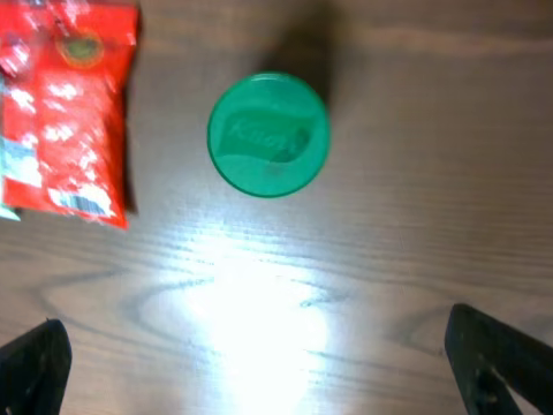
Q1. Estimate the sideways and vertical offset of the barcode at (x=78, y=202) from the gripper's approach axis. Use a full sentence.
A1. The alignment correction needed for the barcode at (x=78, y=202) in the end effector's frame is 13.1 cm to the left and 4.5 cm down.

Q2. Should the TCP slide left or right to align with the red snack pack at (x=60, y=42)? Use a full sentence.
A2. The lateral correction needed for the red snack pack at (x=60, y=42) is to the left.

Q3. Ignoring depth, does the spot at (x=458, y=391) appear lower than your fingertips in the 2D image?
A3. Yes.

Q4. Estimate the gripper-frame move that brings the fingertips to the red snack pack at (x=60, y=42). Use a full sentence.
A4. The hand-frame displacement from the fingertips to the red snack pack at (x=60, y=42) is 13.2 cm to the left, 6.8 cm up and 21.0 cm forward.

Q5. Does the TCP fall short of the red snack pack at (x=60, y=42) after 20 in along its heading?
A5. no

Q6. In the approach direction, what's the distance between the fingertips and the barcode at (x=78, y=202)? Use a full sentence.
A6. The approach depth from the fingertips to the barcode at (x=78, y=202) is about 18.8 cm.

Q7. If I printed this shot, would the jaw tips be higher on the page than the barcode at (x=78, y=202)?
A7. No.

